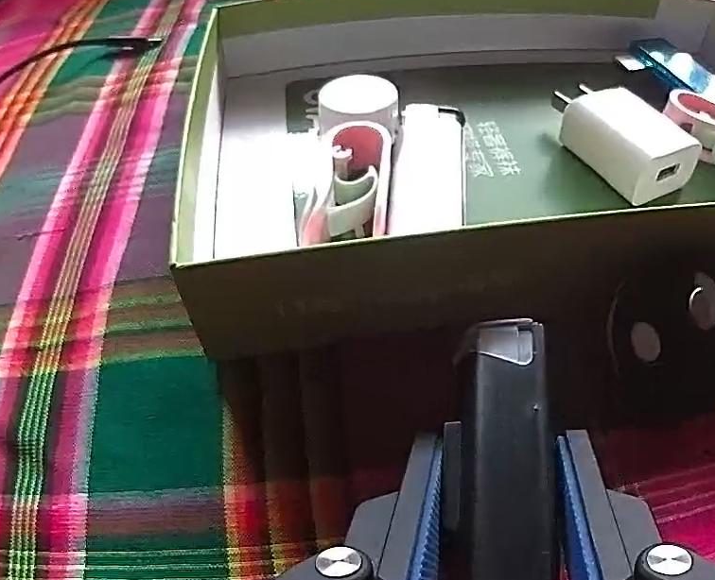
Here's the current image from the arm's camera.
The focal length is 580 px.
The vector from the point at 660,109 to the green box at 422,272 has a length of 6 in.
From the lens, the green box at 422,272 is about 5 in away.
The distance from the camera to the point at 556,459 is 4 in.
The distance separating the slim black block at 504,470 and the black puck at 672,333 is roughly 2 in.
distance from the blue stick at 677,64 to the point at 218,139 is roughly 8 in
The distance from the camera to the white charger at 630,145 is 7 in.
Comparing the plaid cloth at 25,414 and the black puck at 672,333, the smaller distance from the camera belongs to the black puck.
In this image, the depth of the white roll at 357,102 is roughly 7 in.
